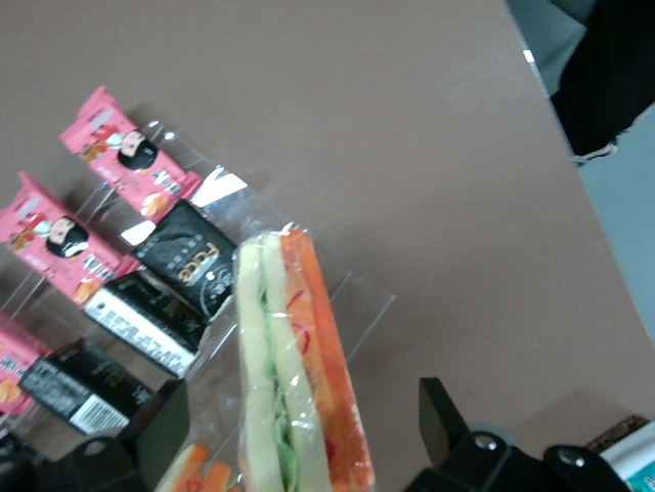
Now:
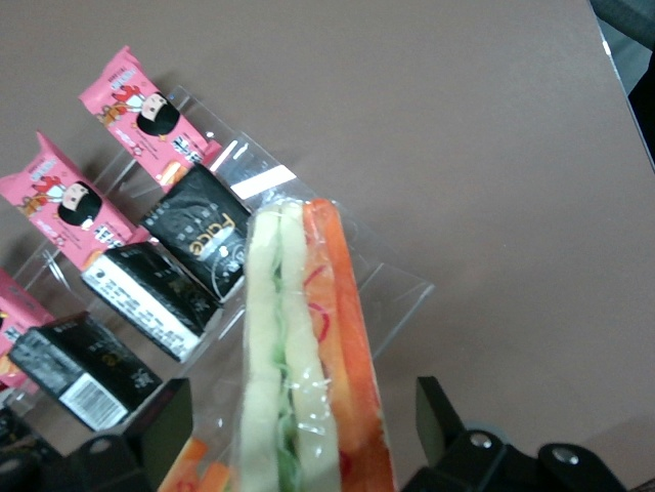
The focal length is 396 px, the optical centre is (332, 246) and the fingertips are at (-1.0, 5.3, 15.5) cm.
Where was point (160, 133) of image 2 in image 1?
[140, 168]
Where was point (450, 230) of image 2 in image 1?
[409, 238]
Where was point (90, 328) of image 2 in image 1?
[90, 353]
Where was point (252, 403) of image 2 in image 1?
[253, 409]
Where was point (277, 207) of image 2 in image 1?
[258, 240]
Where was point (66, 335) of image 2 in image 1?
[70, 363]
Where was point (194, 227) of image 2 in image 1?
[182, 256]
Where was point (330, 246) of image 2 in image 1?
[306, 272]
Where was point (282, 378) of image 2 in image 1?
[275, 386]
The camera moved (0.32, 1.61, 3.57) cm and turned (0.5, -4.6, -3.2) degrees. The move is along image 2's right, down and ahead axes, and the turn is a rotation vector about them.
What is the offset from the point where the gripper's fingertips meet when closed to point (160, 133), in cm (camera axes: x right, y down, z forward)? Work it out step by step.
Same point in image 1: (140, 168)
Lens distortion: small
With the camera's turn undone = (140, 168) rotated by (-0.5, 4.6, 3.2) degrees = (182, 165)
Shift in y = 165 − 133 = 32 px
Pixels from centre = 165 − 246 = -81 px
Depth = (focal length × move down − pixels from centre × move ahead) ÷ shift = (396 × 1.61 − (-81) × 3.57) ÷ 32 = (637.56 − (-289.17)) ÷ 32 = 926.73 ÷ 32 = 29.0 cm
Right of the camera = (x − centre x) × depth ÷ focal length = (160 − 332) × 29.0 ÷ 396 = -12.6 cm
Down from the camera = (y − centre y) × depth ÷ focal length = (133 − 246) × 29.0 ÷ 396 = -8.3 cm
From the fingertips = (right, down, depth) − fingertips = (-12.6, -8.3, 29.0) − (-1.0, 5.3, 15.5) = (-11.6, -13.6, 13.5) cm
Between the fingers? no
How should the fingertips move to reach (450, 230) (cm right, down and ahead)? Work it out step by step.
Same point in image 1: (409, 238)
Lens distortion: small
With the camera's turn undone = (409, 238) rotated by (-0.5, 4.6, 3.2) degrees = (443, 247)
Shift in y = 247 − 230 = 17 px
Pixels from centre = 247 − 246 = 1 px
Depth = (focal length × move down − pixels from centre × move ahead) ÷ shift = (396 × 1.61 − 1 × 3.57) ÷ 17 = (637.56 − 3.57) ÷ 17 = 633.99 ÷ 17 = 37.3 cm
Right of the camera = (x − centre x) × depth ÷ focal length = (450 − 332) × 37.3 ÷ 396 = 11.1 cm
Down from the camera = (y − centre y) × depth ÷ focal length = (230 − 246) × 37.3 ÷ 396 = -1.5 cm
From the fingertips = (right, down, depth) − fingertips = (11.1, -1.5, 37.3) − (-1.0, 5.3, 15.5) = (12.1, -6.8, 21.8) cm
Between the fingers? no
